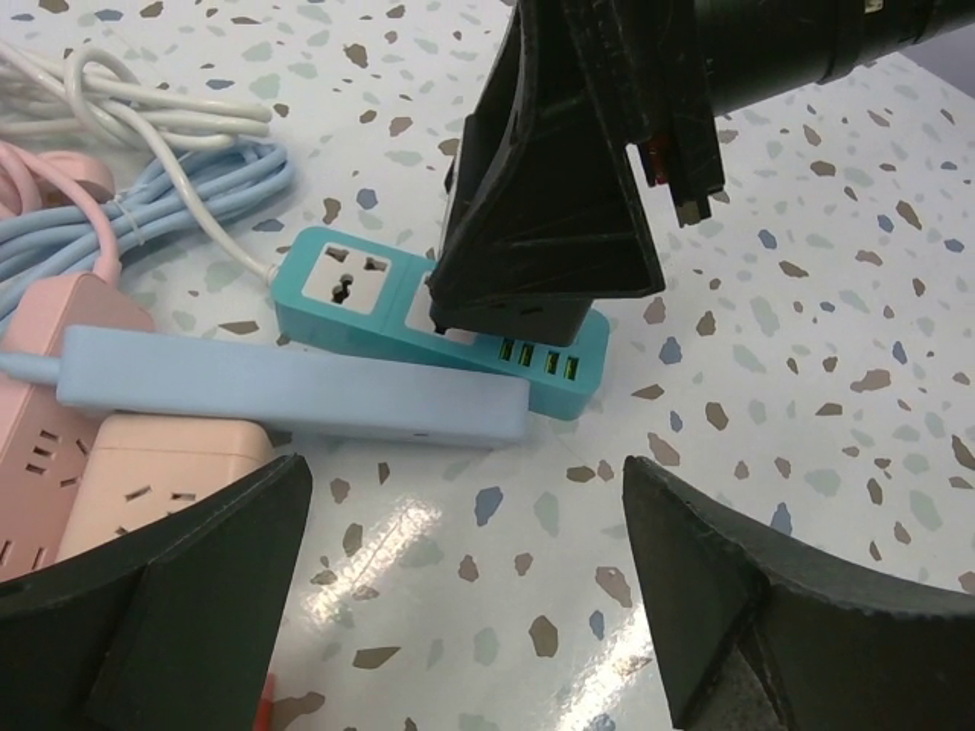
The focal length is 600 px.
1. If the arm must stay on the far side of the teal power strip at (358,288) from the block at (515,312), which side of the teal power strip at (358,288) should it be on, right or left?
Left.
2. The teal power strip at (358,288) is not as close as the block at (515,312) to which side edge of the photo, left or right?
Right.
